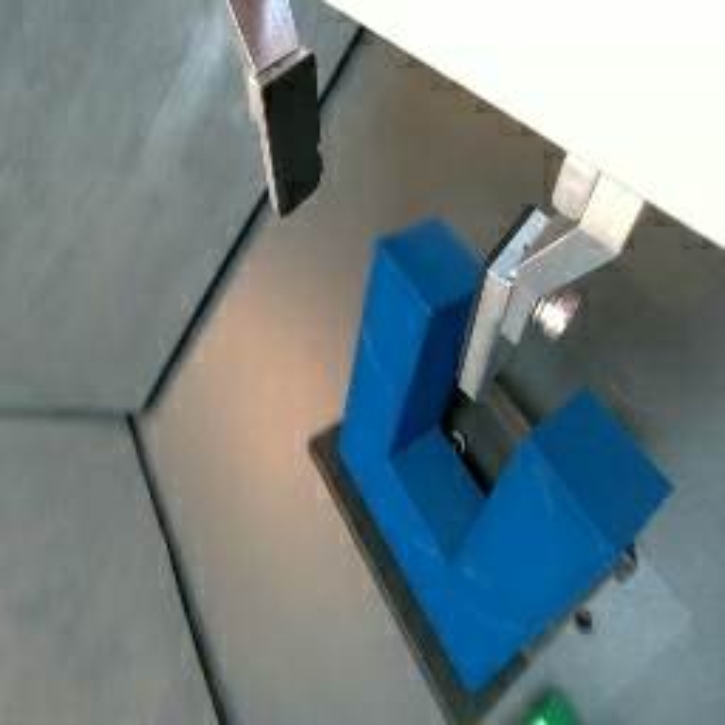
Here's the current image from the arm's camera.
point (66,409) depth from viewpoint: 0.36m
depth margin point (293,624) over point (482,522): 0.12m
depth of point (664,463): 0.18m
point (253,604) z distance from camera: 0.28m
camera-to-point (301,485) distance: 0.27m
